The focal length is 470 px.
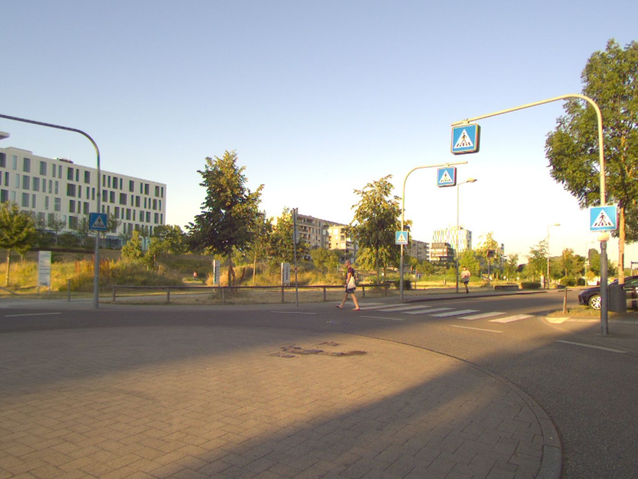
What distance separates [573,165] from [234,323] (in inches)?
512

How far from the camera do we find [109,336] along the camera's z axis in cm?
915

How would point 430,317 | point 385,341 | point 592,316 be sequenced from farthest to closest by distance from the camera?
point 592,316 > point 430,317 > point 385,341

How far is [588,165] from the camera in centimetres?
1670

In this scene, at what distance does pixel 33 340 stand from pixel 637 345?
11.8 m

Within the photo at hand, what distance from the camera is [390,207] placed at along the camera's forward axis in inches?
1058

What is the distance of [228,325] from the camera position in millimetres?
10910

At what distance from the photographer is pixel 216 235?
21222 millimetres

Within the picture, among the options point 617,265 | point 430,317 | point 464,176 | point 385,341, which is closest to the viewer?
point 385,341

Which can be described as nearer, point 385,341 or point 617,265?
point 385,341

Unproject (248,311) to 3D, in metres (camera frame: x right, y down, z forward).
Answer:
(-2.17, 2.10, 14.12)

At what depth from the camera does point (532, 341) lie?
9.71 metres

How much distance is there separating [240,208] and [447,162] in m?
9.61

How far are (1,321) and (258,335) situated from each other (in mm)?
6883

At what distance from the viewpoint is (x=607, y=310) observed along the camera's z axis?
1681cm

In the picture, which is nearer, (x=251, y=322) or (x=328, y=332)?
(x=328, y=332)

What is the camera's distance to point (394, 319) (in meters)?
12.9

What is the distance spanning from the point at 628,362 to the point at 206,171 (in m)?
18.3

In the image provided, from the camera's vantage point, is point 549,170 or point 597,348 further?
point 549,170

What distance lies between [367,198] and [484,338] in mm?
17014

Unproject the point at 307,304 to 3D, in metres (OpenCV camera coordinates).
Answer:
(-0.42, 2.27, 16.77)

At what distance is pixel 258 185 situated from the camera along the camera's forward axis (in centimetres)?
2188

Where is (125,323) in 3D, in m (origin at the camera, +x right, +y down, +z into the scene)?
(-4.70, 1.94, 11.04)
